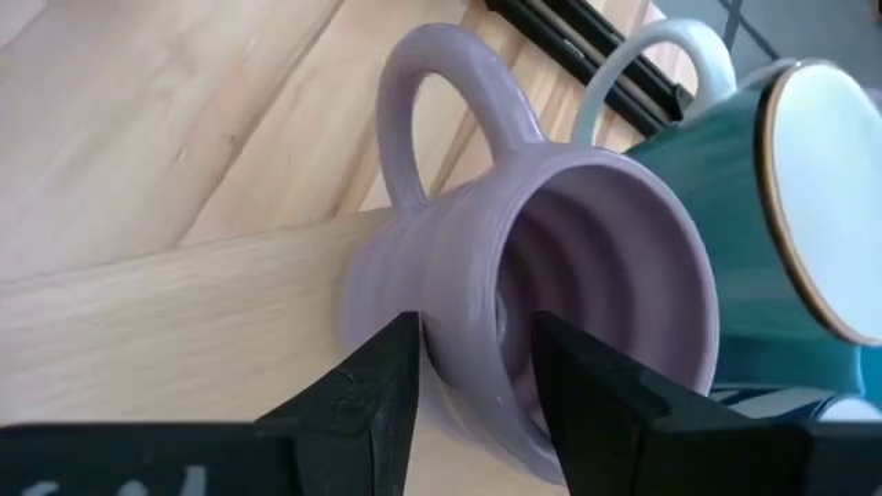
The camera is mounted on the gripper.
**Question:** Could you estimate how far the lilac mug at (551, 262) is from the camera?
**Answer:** 0.150 m

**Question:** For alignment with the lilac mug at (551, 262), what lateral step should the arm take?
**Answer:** right by 0.028 m

